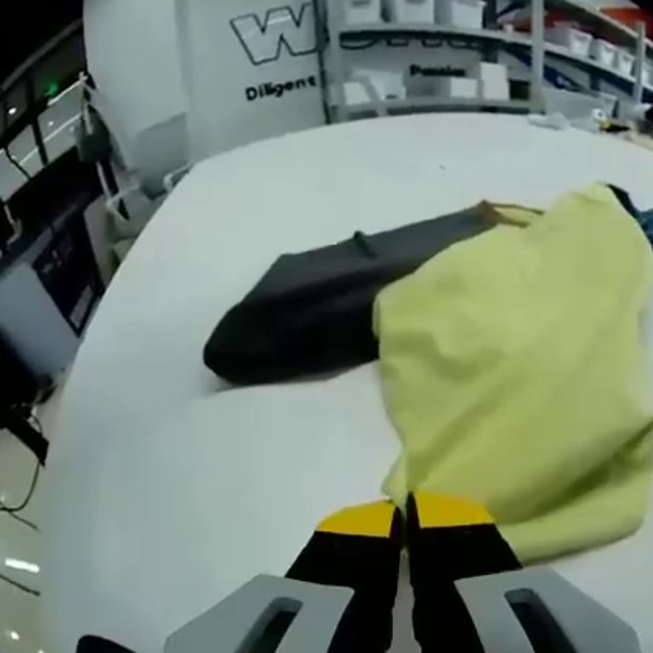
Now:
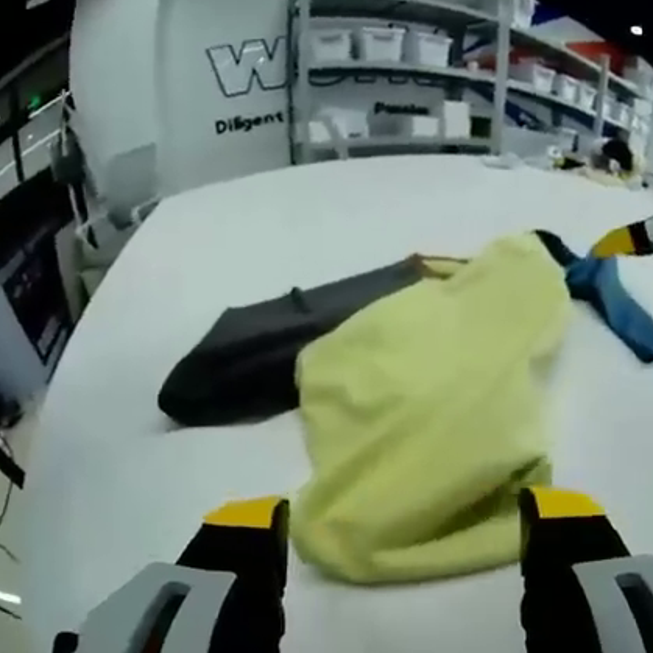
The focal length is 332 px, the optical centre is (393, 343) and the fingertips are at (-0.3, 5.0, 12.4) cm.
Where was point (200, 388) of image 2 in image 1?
[254, 342]
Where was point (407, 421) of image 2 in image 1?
[509, 379]
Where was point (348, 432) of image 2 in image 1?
[439, 390]
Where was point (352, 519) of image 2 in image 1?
[457, 494]
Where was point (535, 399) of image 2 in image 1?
[642, 358]
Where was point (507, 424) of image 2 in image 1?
[619, 385]
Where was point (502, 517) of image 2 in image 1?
[612, 489]
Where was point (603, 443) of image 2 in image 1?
out of view
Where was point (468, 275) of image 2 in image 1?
[546, 224]
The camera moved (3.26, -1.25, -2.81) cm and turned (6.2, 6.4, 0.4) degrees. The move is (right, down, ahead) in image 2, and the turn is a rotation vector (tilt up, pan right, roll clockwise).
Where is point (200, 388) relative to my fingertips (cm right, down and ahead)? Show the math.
Match in image 1: (254, 342)
Lens distortion: too large to triangulate
Estimated depth: about 19.7 cm
Right of the camera: about -13.1 cm
Down from the camera: about 3.1 cm
From the fingertips = (right, down, depth) - fingertips = (-13.1, 3.1, 19.7) - (-0.3, 5.0, 12.4) = (-12.8, -1.9, 7.3) cm
Between the fingers? no
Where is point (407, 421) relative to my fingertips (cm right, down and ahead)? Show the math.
Match in image 1: (509, 379)
Lens distortion: small
With the camera's turn undone = (509, 379) rotated by (-6.2, -6.4, -0.4) degrees = (471, 414)
Parallax in x = 471 - 407 = 64 px
Pixels from centre = 471 - 393 = 78 px
Depth = (focal length * move right - pixels from centre * move ahead) / parallax = (332 * 3.26 - 78 * (-2.81)) / 64 = (1082.32 - (-219.18)) / 64 = 1301.5 / 64 = 20.3 cm
Right of the camera = (x - centre x) * depth / focal length = (407 - 393) * 20.3 / 332 = 0.9 cm
Down from the camera = (y - centre y) * depth / focal length = (421 - 343) * 20.3 / 332 = 4.8 cm
From the fingertips = (right, down, depth) - fingertips = (0.9, 4.8, 20.3) - (-0.3, 5.0, 12.4) = (1.2, -0.2, 7.9) cm
Between the fingers? no
